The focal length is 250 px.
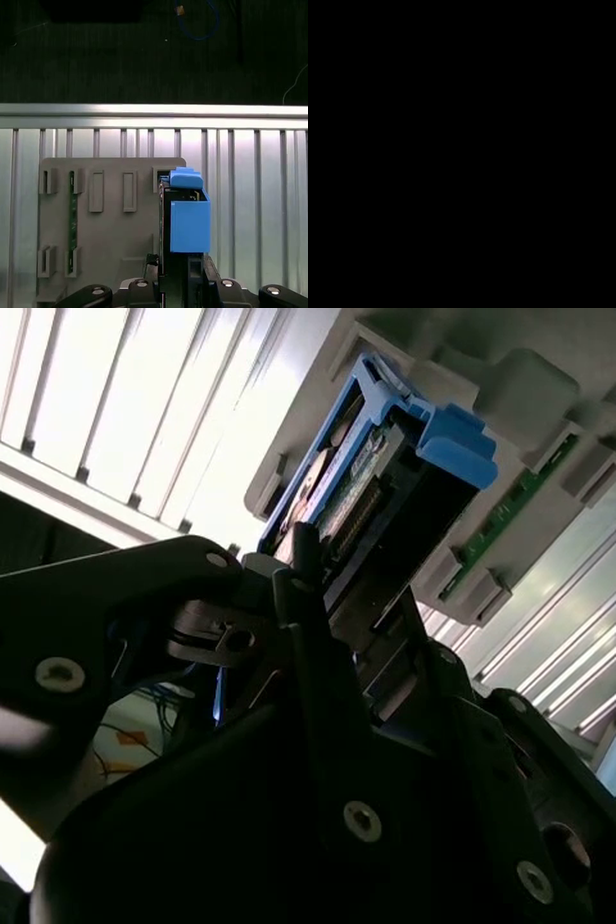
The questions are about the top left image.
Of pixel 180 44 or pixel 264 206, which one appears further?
pixel 180 44

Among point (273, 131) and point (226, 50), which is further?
point (226, 50)

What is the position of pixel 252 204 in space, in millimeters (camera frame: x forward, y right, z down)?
(368, 146, 74)

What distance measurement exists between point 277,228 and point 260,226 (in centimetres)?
2.5

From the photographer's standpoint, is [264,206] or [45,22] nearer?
[264,206]

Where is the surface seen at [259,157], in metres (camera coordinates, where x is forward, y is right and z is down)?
(0.373, 0.158, 0.005)

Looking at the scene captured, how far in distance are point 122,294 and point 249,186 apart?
0.31 m

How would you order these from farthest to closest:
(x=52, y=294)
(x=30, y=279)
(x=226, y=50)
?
(x=226, y=50)
(x=30, y=279)
(x=52, y=294)

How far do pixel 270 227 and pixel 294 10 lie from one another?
4.196ft

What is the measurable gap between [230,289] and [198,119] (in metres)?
0.29

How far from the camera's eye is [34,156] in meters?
0.37

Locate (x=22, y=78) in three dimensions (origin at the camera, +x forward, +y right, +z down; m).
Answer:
(1.181, -0.600, -0.345)

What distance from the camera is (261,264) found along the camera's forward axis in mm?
362

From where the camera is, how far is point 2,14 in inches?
47.12

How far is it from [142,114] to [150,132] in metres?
0.03

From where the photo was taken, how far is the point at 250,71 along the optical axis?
3.869 feet

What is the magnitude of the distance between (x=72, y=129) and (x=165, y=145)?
0.14m

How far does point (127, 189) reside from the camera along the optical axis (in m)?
0.35

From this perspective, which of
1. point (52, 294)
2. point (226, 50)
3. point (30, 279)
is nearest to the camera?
point (52, 294)

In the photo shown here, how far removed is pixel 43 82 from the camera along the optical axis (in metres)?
1.18

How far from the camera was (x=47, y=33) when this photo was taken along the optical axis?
1.19 m

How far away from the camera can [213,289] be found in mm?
109

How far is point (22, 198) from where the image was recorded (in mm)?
368
